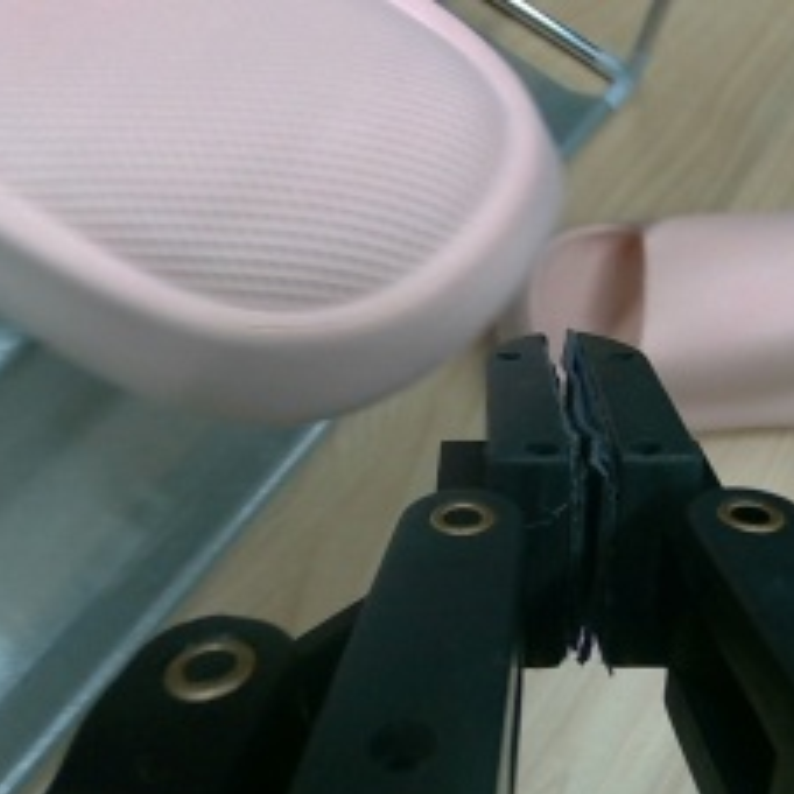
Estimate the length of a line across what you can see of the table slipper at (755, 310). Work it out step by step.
True span ≈ 9.4 cm
Endpoints: (754, 426), (757, 216)
Apparent span = √((757 − 754)² + (426 − 216)²) = 210 px
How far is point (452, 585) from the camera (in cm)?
6.9
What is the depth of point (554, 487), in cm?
8.7
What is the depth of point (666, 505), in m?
0.086
